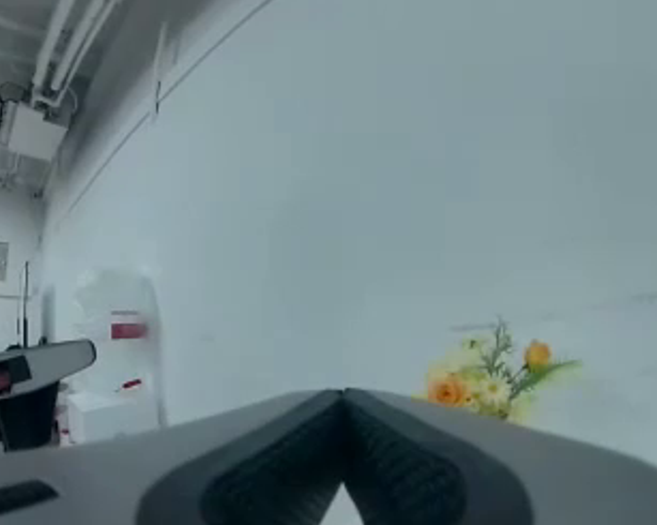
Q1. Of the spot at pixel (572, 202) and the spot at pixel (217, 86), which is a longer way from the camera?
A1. The spot at pixel (217, 86).

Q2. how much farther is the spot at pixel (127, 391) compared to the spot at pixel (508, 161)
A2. Roughly 0.567 m.

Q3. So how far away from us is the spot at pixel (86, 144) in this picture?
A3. Roughly 2.143 m.

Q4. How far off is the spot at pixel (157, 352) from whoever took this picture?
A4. Roughly 1.095 m.

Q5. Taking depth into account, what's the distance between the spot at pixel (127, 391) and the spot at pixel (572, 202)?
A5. Roughly 1.348 m.

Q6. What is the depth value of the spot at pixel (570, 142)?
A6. Roughly 0.390 m.

